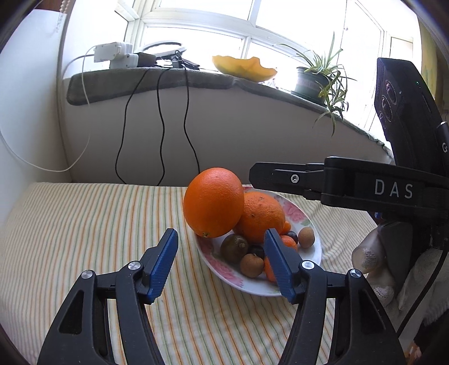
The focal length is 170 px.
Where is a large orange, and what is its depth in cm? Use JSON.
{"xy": [212, 204], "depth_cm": 15.5}
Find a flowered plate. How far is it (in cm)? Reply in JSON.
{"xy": [228, 273], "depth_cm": 16.1}
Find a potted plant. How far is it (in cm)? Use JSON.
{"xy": [323, 91], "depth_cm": 34.1}
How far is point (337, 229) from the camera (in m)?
0.279
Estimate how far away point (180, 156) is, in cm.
43.0
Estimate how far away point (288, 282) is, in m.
0.068
